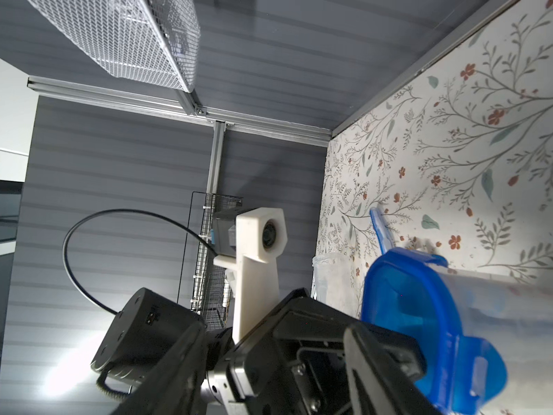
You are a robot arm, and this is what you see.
Q: How far back from the lens is the surface at 87,272, in cm? Answer in JSON.
A: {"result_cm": 75.1}
Q: So how far away from us is the surface at 349,343 in this picture, in cm? Answer in JSON.
A: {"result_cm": 9.0}
Q: So how far away from us is the surface at 456,265 in this picture, in cm? Answer in JSON.
A: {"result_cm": 26.8}
Q: Where along the depth axis is the surface at 82,189, counting from the camera, in cm? Answer in JSON.
A: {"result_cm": 75.2}
Q: Please report the distance between the lens and the surface at 31,81. I need it in cm. Answer in JSON.
A: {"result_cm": 71.7}
Q: please estimate depth for the surface at 214,39
I need it in cm. Answer in JSON.
A: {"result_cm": 43.3}
